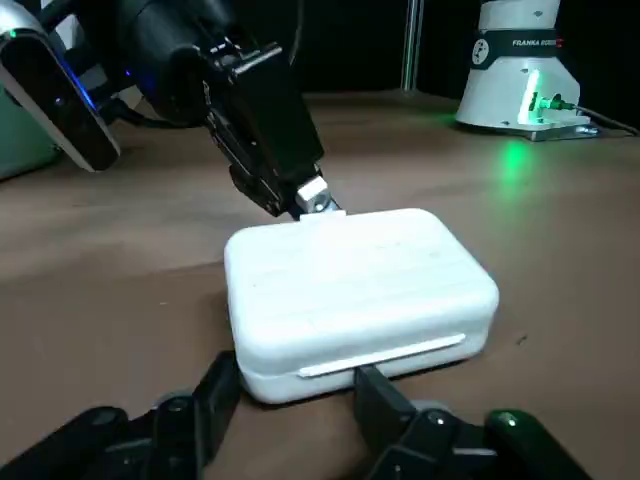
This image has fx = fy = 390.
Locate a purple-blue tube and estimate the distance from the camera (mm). I can't tell, because I don't see any purple-blue tube.
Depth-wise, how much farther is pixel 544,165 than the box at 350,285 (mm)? It's 309 mm deeper.
